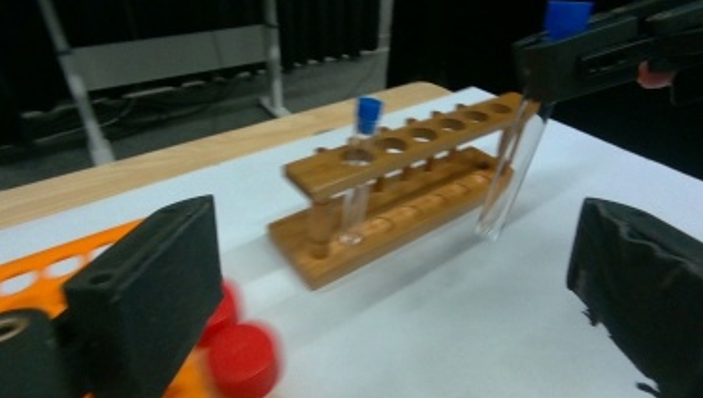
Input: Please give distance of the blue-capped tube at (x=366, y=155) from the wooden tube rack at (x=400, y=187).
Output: 10.4 cm.
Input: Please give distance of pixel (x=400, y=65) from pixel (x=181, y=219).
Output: 157.0 cm.
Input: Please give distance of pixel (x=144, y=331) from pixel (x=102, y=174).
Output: 42.6 cm.
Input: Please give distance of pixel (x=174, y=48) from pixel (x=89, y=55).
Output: 28.8 cm.
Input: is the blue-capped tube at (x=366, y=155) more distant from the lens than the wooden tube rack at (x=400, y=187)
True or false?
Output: False.
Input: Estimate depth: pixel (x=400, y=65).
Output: 154.9 cm.
